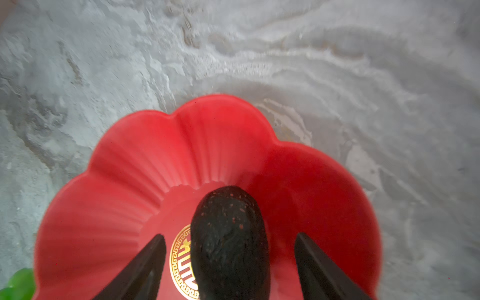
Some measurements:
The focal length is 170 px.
Which half of the photo should I crop off to remove the part of the red scalloped fruit bowl near column 162, row 158, left or right?
left
Measuring x from the photo's centre, increasing to the left, is the red scalloped fruit bowl near column 162, row 158's horizontal error negative or positive?
positive
